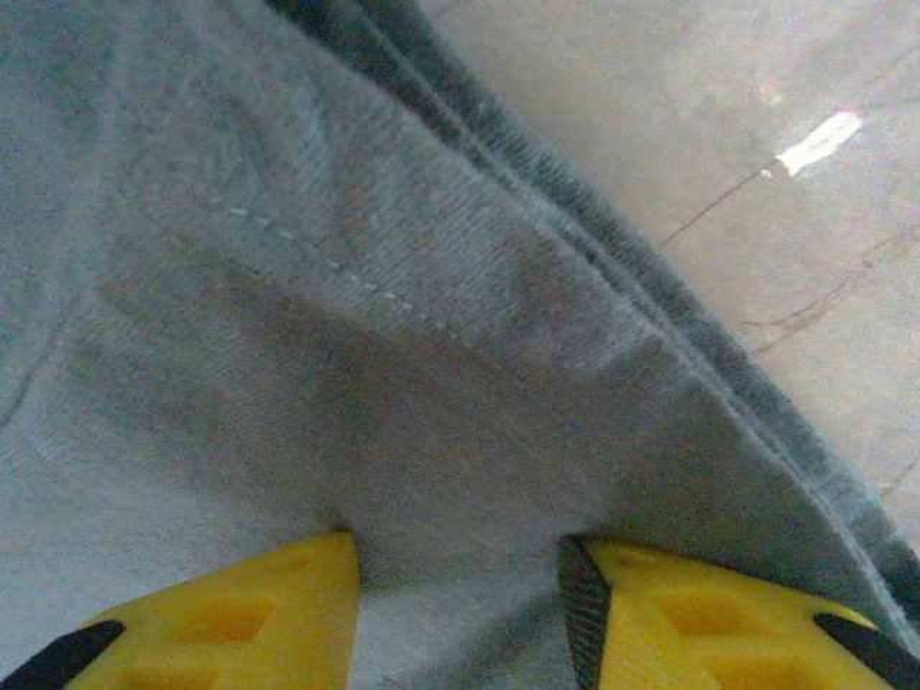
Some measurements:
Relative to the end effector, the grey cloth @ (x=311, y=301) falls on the left.
